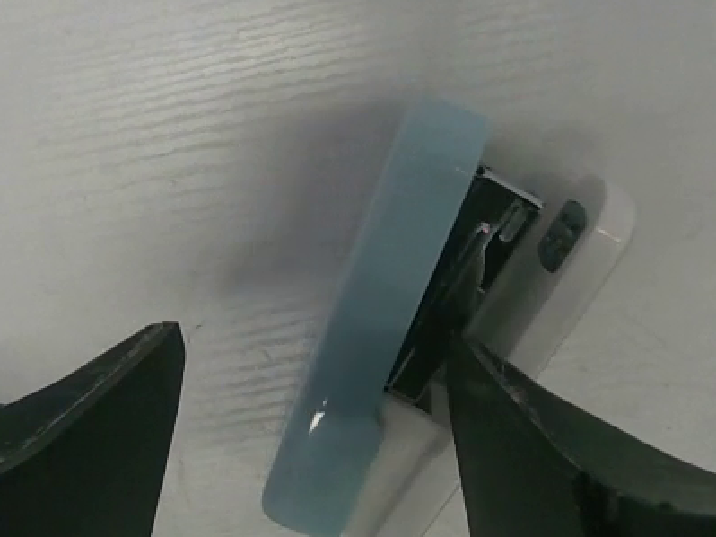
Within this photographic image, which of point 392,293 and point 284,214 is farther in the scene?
point 284,214

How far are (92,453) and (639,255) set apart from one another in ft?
0.420

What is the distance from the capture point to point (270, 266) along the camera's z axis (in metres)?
0.173

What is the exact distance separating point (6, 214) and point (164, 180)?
1.66 inches

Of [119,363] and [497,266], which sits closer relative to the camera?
[119,363]

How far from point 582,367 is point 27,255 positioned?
142 mm

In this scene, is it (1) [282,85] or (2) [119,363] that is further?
(1) [282,85]

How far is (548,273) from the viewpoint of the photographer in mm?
142

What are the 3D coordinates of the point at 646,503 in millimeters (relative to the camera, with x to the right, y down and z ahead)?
(25, 21, 62)

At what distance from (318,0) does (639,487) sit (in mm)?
120

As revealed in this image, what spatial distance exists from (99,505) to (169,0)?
108 mm

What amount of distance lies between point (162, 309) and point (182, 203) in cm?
2.8

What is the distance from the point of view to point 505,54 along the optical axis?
0.507 ft

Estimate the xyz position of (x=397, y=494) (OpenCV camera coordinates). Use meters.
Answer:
(0.009, 0.051, 0.160)

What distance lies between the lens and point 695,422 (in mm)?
180

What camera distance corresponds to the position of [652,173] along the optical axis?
161 millimetres

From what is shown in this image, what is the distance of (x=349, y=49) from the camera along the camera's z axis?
0.511 feet

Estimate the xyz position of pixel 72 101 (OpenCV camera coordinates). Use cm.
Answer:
(-6.7, -3.9, 16.2)

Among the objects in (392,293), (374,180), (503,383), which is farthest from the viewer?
(374,180)

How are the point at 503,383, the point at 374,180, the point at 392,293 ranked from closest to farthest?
the point at 503,383
the point at 392,293
the point at 374,180

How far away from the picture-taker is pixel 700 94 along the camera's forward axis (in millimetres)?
155

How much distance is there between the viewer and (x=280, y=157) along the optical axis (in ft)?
0.538

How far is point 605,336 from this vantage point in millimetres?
174
